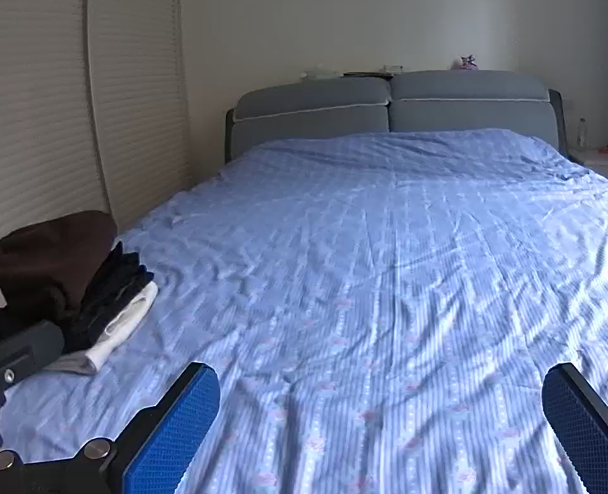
Question: Please report the distance between the lens and the point at <284, 141>. In m, please. Leave out the unit.
Answer: 1.95

Question: For the point at <318, 101> and the point at <84, 240>, how much farther from the camera is the first, in m? Leave out the unit.
Answer: 1.47

Question: From where this photo was taken, how far away is the point at <354, 40>, in m? Leave out the unit.
Answer: 2.12

Question: In this photo, does the point at <242, 119> lie less than 3 m from the point the shot was taken from? True or false?
Answer: true

Question: Need depth of the point at <579, 6> from the camera. In m, please. Leave out the unit.
Answer: 1.62

Question: How far is the point at <329, 51> from where the picture was taken, in m? Leave out the unit.
Answer: 2.18

